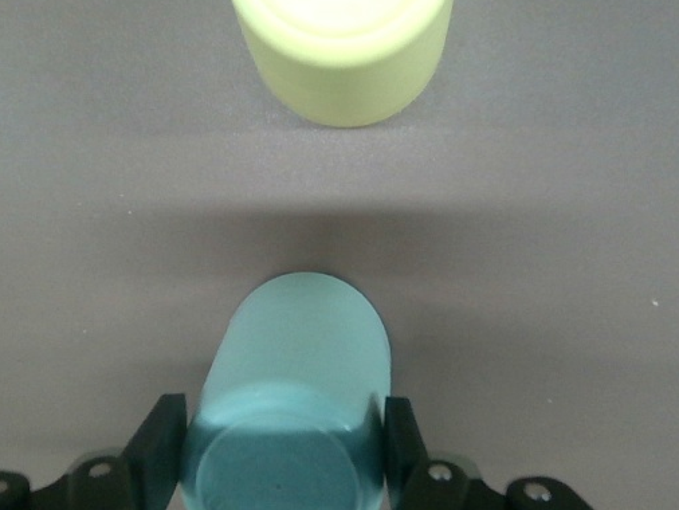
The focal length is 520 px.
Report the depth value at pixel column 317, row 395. I'd estimate 140 mm.
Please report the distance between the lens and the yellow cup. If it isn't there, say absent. Somewhere near 118 mm.
